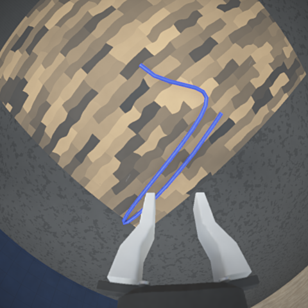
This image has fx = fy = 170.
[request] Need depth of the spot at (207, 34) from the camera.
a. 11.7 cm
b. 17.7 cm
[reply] b
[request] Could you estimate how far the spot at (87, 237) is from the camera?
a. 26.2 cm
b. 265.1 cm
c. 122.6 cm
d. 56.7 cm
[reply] a
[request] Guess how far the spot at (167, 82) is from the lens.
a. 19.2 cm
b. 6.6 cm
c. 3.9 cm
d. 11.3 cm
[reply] a
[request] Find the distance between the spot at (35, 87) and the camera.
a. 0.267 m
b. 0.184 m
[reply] b
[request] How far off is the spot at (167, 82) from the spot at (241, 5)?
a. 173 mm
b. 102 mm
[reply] a
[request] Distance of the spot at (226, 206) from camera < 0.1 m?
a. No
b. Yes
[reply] a
